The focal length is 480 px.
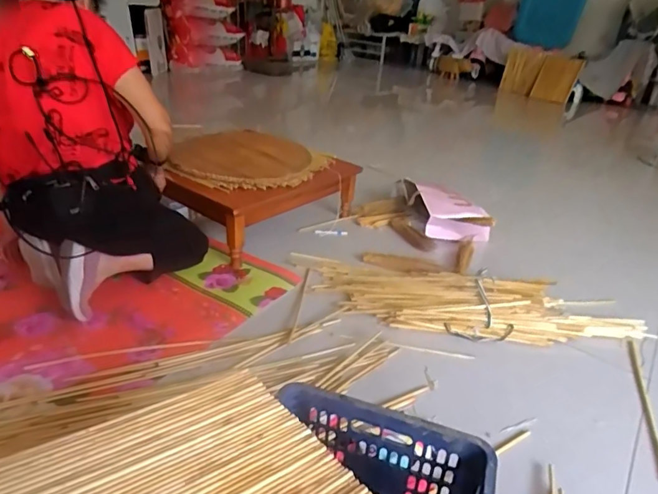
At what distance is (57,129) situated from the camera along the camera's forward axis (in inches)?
43.15

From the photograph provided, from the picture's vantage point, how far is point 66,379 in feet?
3.654

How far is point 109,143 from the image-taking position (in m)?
1.208

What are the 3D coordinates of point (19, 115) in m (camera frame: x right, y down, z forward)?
(-0.713, -0.302, 1.095)

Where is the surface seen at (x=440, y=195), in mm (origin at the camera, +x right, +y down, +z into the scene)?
(459, -212, 1961)

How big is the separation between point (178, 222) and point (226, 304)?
289 mm

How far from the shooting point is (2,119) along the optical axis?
110.1cm

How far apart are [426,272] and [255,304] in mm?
594

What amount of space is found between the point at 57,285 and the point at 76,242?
20.5 centimetres

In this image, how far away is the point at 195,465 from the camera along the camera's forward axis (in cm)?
59.7

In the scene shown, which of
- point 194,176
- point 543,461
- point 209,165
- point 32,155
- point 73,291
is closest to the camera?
point 543,461

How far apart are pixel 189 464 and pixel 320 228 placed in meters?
1.436

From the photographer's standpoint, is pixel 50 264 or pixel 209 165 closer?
pixel 50 264

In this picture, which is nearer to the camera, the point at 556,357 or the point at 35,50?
the point at 35,50

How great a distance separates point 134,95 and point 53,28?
0.723ft

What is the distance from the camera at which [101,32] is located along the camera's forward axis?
1.158 metres

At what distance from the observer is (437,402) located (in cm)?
116.4

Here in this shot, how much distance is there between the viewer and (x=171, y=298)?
1.477m

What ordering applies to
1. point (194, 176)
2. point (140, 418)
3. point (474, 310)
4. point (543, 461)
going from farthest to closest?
point (194, 176) > point (474, 310) > point (543, 461) > point (140, 418)

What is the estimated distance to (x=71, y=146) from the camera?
1136 mm

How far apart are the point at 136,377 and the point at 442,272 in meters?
0.986

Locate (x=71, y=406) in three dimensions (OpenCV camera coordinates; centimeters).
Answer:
(-57.1, 35.4, 105.2)

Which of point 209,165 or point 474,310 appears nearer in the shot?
point 474,310
